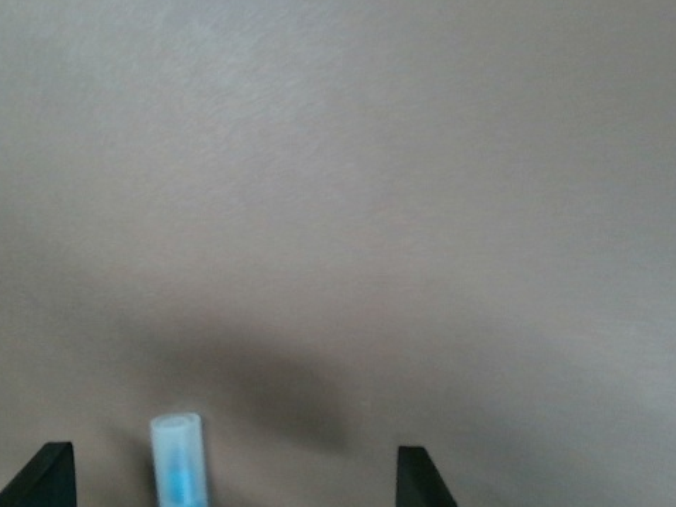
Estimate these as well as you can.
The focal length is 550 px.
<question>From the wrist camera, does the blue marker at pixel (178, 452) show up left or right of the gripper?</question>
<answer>left</answer>
